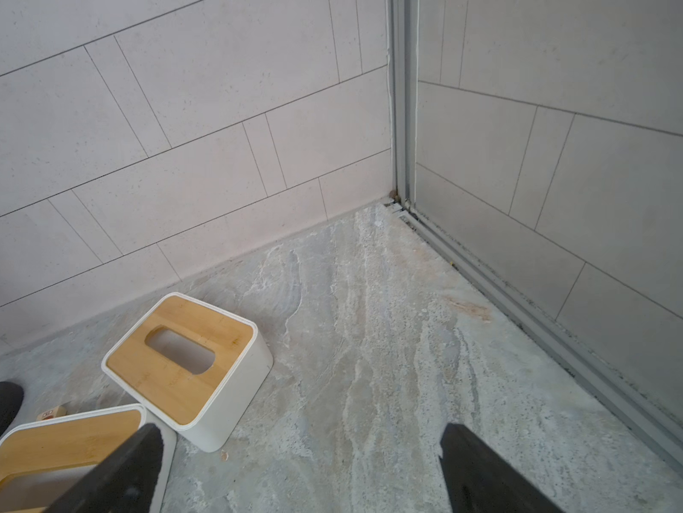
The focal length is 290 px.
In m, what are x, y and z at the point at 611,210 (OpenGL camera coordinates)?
(0.221, 0.035, -0.277)

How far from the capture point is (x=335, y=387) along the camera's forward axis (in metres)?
0.320

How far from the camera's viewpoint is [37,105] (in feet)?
1.036

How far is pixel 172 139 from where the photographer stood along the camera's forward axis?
1.317 ft

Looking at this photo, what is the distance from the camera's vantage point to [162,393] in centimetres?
27.7

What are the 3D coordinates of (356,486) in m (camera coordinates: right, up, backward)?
(0.012, -0.191, -0.251)

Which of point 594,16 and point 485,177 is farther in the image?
point 485,177

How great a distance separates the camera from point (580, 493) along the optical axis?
0.785ft

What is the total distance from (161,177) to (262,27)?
24.5cm

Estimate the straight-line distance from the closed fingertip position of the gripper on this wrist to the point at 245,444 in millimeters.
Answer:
251

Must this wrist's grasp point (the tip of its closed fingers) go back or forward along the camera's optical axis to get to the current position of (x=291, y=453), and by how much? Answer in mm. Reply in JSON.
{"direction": "forward", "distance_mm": 184}

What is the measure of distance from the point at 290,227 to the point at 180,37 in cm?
31.2

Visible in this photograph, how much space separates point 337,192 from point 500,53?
30.8 centimetres

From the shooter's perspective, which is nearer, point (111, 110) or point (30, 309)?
point (111, 110)

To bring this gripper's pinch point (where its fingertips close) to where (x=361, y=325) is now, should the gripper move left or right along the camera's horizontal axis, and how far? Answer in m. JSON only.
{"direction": "right", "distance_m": 0.036}

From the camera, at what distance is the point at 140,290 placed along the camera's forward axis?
48.0cm

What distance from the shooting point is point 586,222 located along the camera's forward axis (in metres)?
0.302

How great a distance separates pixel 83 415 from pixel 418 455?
1.146ft

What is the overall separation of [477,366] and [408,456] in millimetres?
116

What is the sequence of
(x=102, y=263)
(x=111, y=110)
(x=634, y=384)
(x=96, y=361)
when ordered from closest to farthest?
(x=634, y=384), (x=111, y=110), (x=96, y=361), (x=102, y=263)

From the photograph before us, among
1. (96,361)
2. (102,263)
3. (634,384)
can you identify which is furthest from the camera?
(102,263)

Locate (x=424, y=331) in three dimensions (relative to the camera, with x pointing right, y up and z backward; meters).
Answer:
(0.096, -0.085, -0.358)

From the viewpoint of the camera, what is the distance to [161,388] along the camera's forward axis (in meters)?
0.281

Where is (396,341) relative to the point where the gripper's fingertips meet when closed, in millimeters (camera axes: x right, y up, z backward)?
(76, -41, -262)

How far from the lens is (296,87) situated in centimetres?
44.6

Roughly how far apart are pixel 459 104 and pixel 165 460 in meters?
0.513

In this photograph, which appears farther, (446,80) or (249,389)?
(446,80)
